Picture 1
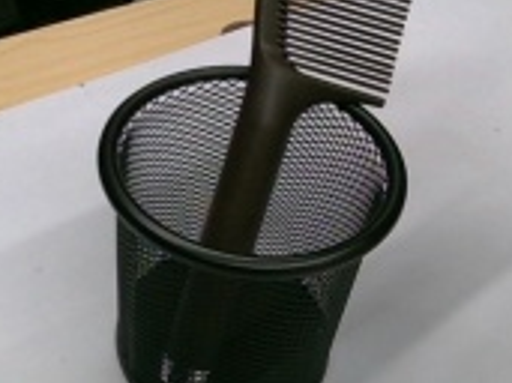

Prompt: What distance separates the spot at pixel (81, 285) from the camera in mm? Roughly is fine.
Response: 269 millimeters

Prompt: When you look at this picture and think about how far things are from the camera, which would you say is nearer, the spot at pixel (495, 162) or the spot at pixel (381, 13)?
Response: The spot at pixel (381, 13)

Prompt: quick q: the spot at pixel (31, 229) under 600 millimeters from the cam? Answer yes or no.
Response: Yes

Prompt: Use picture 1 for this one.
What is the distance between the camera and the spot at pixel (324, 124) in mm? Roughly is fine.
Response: 222 millimeters

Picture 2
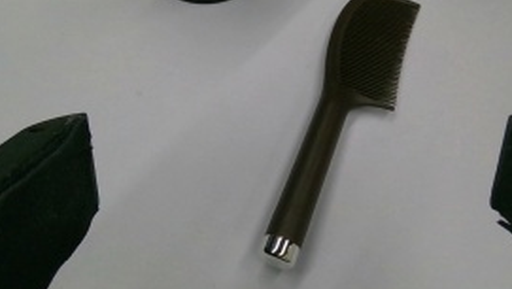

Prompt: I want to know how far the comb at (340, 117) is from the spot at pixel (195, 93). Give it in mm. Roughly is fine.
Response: 94 millimeters

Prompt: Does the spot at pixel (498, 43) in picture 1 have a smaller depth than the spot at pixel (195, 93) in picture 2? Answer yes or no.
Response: No

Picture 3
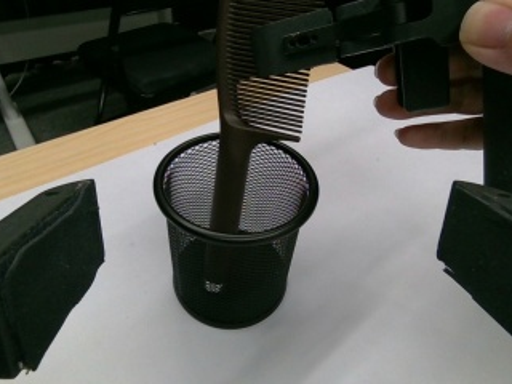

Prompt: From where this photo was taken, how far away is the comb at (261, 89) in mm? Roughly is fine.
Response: 185 millimeters

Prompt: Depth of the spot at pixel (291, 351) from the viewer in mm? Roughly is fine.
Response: 223 millimeters

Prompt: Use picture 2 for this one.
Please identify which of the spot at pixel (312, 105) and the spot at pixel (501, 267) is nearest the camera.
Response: The spot at pixel (501, 267)

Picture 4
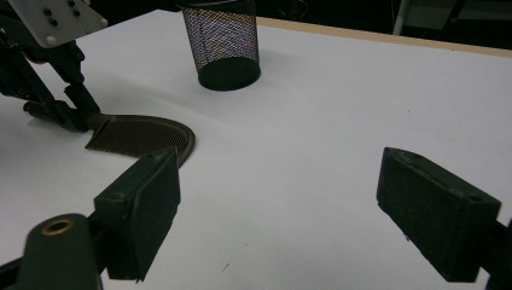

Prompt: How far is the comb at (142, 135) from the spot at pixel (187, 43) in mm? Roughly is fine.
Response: 244 millimeters

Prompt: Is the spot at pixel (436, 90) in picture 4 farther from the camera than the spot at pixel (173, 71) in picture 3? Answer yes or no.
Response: No

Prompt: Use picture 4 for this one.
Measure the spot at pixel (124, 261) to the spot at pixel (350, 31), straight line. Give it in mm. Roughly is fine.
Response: 519 millimeters

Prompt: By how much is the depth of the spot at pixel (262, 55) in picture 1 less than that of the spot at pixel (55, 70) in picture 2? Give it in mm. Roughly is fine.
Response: 64 millimeters

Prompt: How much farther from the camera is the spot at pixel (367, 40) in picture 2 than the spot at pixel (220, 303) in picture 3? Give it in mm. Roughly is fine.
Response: 61 millimeters

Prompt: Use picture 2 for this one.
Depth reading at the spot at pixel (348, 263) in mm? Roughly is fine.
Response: 211 millimeters

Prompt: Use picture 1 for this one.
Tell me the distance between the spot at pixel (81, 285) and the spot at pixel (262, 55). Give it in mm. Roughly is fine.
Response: 126 millimeters

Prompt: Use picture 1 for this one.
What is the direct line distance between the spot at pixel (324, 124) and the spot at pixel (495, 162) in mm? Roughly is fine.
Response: 176 millimeters

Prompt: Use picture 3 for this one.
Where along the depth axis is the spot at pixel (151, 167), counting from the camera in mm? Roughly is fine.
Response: 341 millimeters

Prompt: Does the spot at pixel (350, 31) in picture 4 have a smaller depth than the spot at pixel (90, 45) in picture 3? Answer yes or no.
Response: Yes

